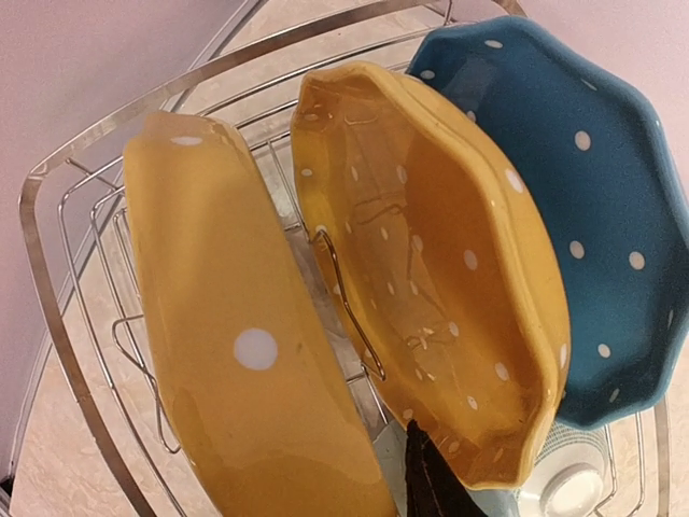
### Camera-to-surface at (213,372) range?
[A] 0.10 meters
[B] 0.19 meters
[C] 0.07 meters
[D] 0.13 meters
[C]

### Which is more close to camera, the surface at (42,204) or the surface at (403,102)?
[A] the surface at (403,102)
[B] the surface at (42,204)
[A]

### Estimate how far from the lens the surface at (337,331) is.
[A] 0.66 meters
[B] 0.42 meters
[C] 0.27 meters
[C]

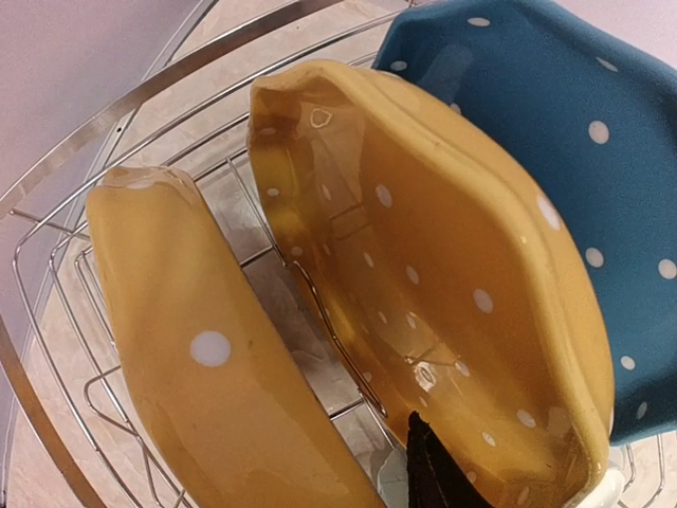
### Camera-to-surface at (497,221) range?
[A] 0.06 meters
[B] 0.04 meters
[A]

### Which is more close to camera, the surface at (564,40) or the surface at (238,115)?
[A] the surface at (564,40)
[B] the surface at (238,115)
[A]

### Estimate how far from the lens the surface at (89,51) is.
[A] 0.20 meters
[B] 0.41 meters
[C] 0.10 meters
[D] 0.85 meters
[A]

